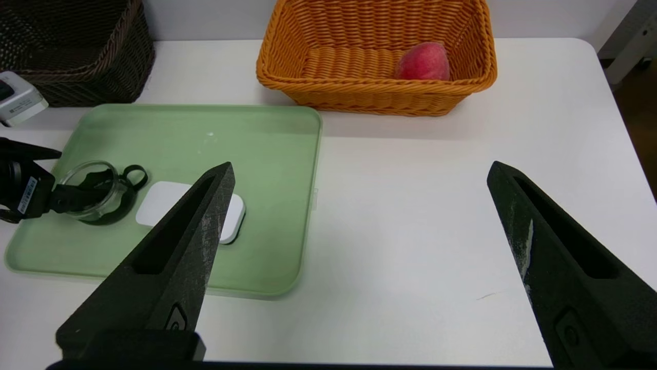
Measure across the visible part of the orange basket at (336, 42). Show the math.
Actual span: about 29.3 cm
Opposite edges: (258, 57), (495, 57)
Span in pixels = 495 - 258 = 237 px
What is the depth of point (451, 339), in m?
0.333
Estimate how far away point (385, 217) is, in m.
0.403
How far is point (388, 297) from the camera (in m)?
0.357
